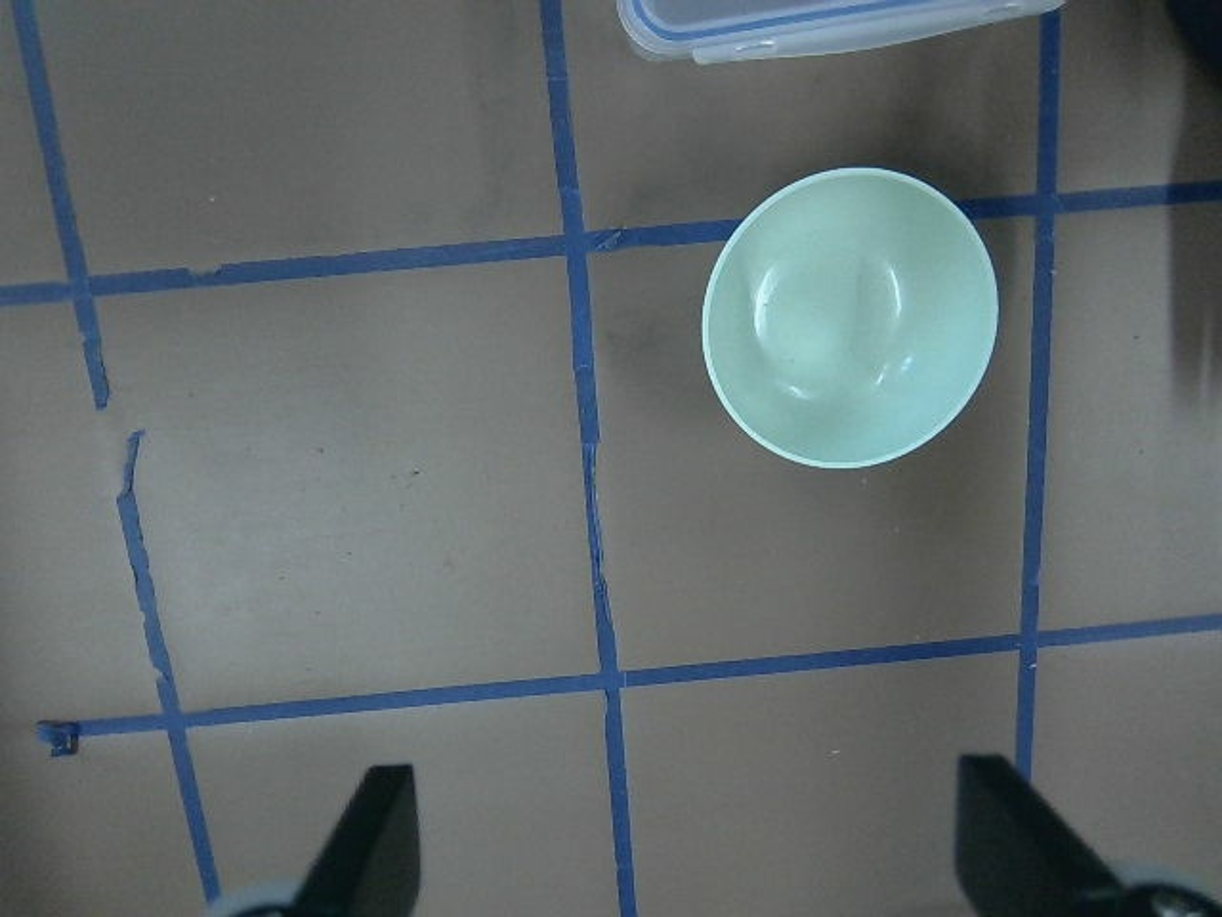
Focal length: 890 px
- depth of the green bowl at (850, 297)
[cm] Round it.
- ~45 centimetres
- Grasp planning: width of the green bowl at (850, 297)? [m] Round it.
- ~0.13 metres
